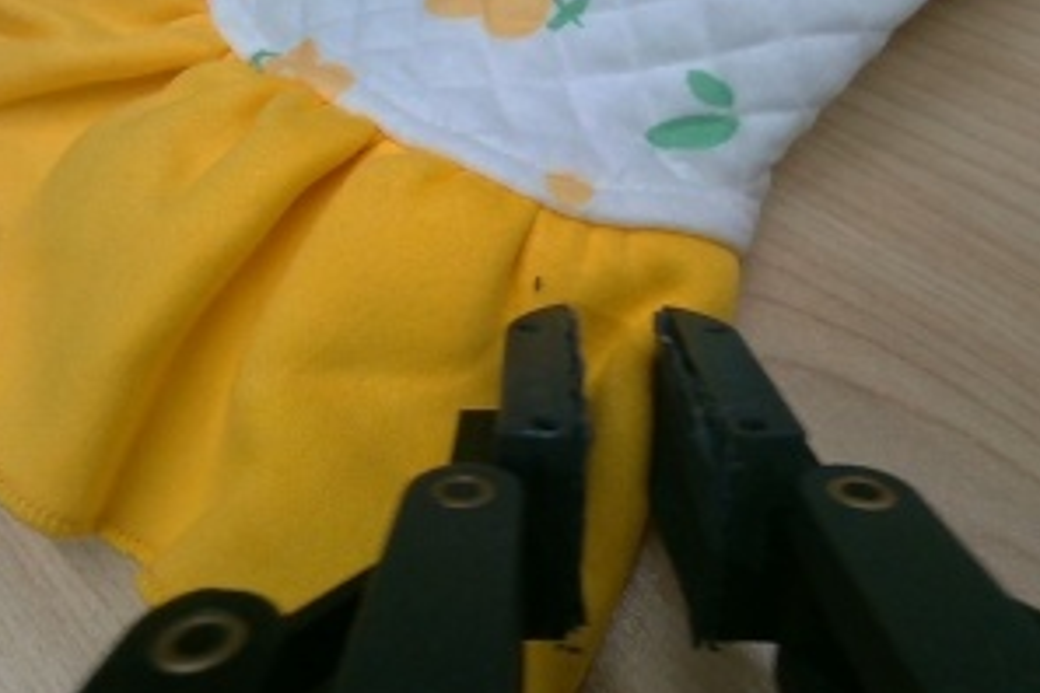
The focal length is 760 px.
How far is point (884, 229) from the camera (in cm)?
12.4
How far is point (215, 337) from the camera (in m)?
0.106
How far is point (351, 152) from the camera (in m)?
0.118
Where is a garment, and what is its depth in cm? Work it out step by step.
Position in the image: (225, 274)
Endpoints: (62, 532), (328, 64)
Span in the image = √((328 - 62)² + (532 - 64)²) = 538 px
Actual span ≈ 8.0 cm
Distance from the camera = focal length · actual span / span in the image = 760 · 8.0 / 538 = 11.3 cm
